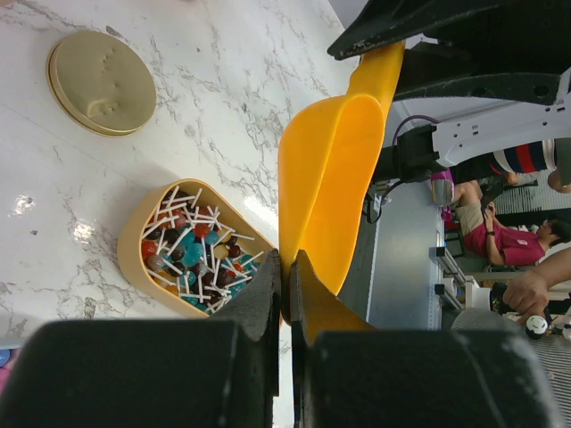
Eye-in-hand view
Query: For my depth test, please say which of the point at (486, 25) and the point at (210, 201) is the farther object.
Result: point at (210, 201)
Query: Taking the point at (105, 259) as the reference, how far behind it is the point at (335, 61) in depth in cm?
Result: 36.2
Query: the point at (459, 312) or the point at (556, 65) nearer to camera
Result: point at (556, 65)
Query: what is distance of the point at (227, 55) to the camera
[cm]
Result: 41.7
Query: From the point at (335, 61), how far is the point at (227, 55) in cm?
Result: 28.9
